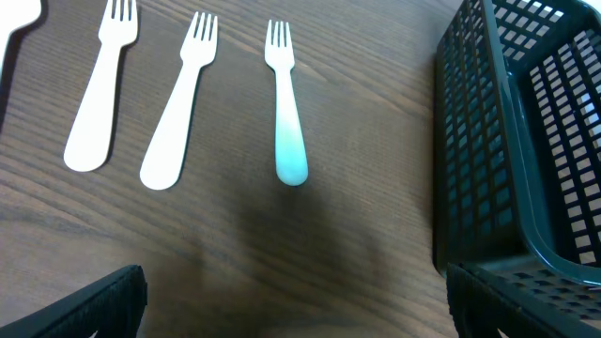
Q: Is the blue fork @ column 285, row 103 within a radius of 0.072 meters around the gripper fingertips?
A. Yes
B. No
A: B
